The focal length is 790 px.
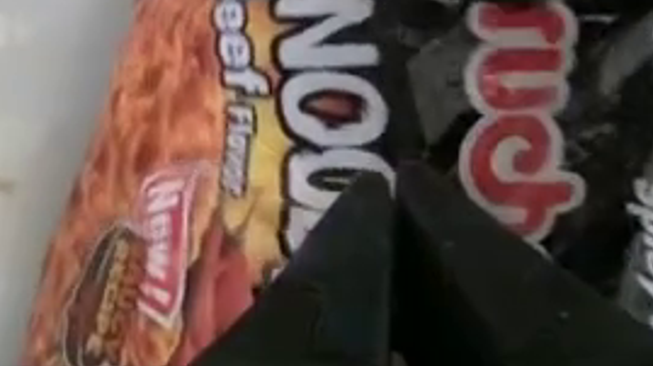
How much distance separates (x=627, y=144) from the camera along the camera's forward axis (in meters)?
0.106

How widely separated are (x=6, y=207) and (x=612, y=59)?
11.5cm

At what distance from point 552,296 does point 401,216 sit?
2.6 centimetres

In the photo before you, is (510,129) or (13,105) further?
(13,105)

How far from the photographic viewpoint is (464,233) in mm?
86

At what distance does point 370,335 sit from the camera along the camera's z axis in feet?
0.215

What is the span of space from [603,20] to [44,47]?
0.116 meters

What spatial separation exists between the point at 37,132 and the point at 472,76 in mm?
96

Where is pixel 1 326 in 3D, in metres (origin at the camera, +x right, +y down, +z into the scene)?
(-0.061, 0.026, 0.150)

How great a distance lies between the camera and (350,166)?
117 mm

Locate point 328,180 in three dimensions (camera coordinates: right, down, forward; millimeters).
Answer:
(0, -1, 118)

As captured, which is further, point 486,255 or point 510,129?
point 510,129

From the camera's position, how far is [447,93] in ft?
0.372

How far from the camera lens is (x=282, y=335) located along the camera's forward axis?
0.065 meters

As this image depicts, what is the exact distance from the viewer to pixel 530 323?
0.219 ft

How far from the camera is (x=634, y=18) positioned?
4.34 inches

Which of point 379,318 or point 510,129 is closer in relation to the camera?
point 379,318

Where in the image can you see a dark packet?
(253, 156)
